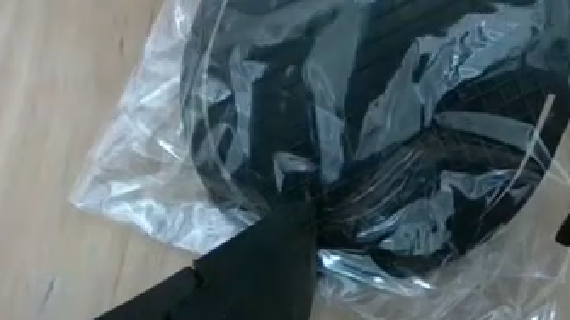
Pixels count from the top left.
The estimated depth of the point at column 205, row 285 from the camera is 3 in.
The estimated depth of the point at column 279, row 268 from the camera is 3 in.
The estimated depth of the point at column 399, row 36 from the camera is 4 in.
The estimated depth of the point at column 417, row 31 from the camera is 4 in.
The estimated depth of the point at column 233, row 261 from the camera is 3 in.
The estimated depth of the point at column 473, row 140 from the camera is 4 in.
